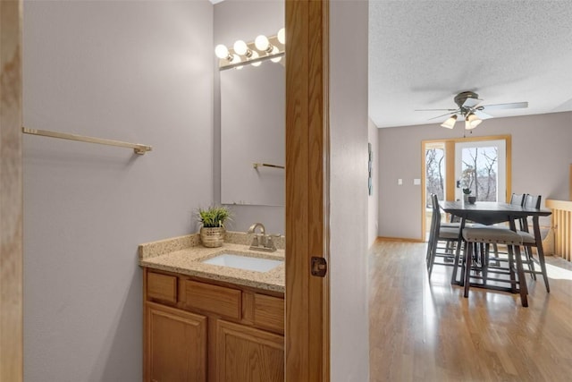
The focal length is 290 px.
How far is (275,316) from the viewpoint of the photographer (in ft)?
3.85

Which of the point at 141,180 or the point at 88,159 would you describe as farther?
the point at 141,180

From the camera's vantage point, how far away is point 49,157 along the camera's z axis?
117 centimetres

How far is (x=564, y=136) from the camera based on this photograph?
185 inches

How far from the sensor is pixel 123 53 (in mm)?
1449

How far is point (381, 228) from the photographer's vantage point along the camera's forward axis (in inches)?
236

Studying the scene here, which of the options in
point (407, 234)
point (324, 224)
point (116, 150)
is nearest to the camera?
point (324, 224)

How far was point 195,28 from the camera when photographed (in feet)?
6.10

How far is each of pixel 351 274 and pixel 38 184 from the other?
128 cm

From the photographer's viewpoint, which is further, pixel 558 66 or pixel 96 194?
pixel 558 66

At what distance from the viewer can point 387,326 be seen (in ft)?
7.87

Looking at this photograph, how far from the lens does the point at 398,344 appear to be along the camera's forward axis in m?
2.12

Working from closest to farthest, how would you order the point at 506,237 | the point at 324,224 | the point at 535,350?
the point at 324,224 → the point at 535,350 → the point at 506,237

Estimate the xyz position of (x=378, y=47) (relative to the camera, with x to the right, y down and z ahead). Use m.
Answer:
(0.83, -1.28, 2.62)

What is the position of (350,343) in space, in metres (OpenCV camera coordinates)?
(0.26, 0.61, 1.19)

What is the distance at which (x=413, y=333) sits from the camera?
89.4 inches

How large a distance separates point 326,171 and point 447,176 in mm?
5538

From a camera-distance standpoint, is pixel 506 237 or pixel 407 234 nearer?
pixel 506 237

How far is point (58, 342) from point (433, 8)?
9.39 feet

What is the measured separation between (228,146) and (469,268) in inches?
105

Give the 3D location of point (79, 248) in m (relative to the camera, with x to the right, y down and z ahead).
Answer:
(-0.90, 0.25, 1.27)

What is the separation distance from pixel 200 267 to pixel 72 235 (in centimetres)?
55

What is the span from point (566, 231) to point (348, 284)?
16.6 ft
